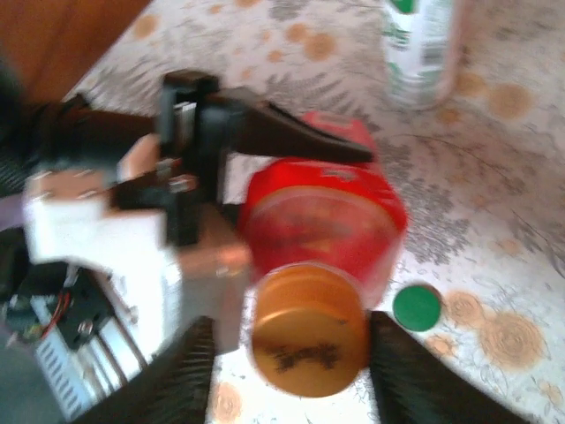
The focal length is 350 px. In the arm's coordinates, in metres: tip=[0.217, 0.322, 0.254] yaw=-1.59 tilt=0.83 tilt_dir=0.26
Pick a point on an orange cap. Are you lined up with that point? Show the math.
Orange cap: pixel (309, 332)
Going straight down, the gripper lands at: (291, 330)
Offset right in the picture ≈ 0.009 m
Offset up in the picture ≈ -0.001 m
Picture right, in the arm's axes = (cos(yaw), sin(yaw)) = (cos(-1.59), sin(-1.59)) = (-0.019, -1.000)
Picture up, in the arm's axes = (-sin(yaw), cos(yaw)) = (1.000, -0.019)
Move = offset right × picture right + offset up × picture up = 0.009 × (-0.019, -1.000) + (-0.001) × (1.000, -0.019) = (-0.001, -0.009) m
Goal = tip + move = (0.217, 0.322) + (-0.001, -0.009) = (0.216, 0.313) m
Length of the move = √((-0.001)² + (-0.009)²) = 0.009 m
Lined up (within 0.02 m)? 0.009 < 0.02, so yes
